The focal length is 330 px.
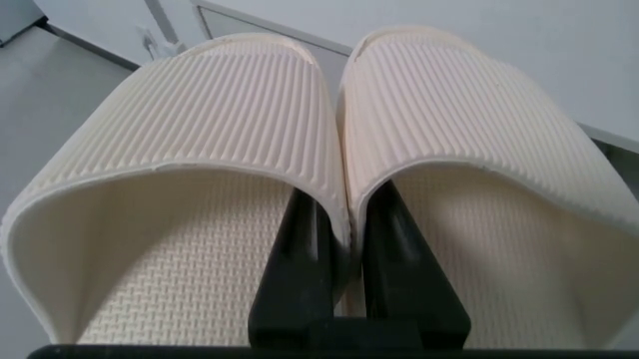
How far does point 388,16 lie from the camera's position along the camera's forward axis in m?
0.428

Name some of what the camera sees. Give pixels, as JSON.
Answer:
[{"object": "slippers", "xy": [250, 110]}]
